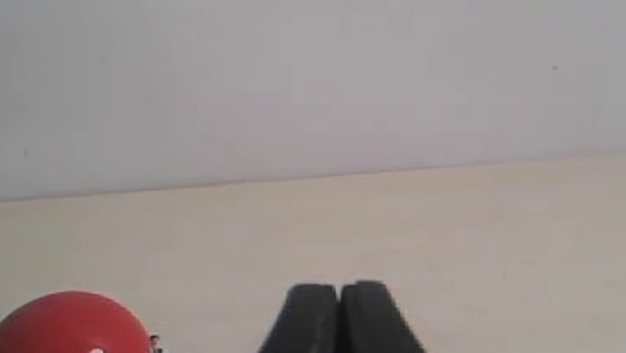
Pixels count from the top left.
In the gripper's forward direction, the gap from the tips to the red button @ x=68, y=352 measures 25 centimeters.
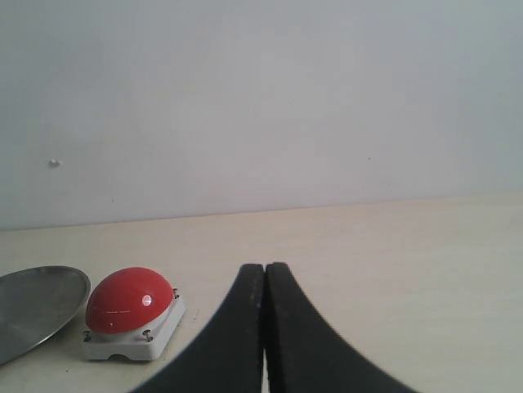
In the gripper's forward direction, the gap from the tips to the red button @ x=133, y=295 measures 25 centimeters.
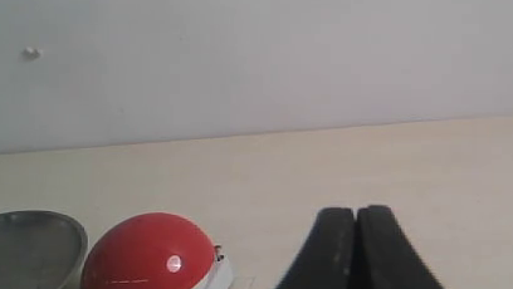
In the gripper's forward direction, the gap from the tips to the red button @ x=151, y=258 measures 25 centimeters.
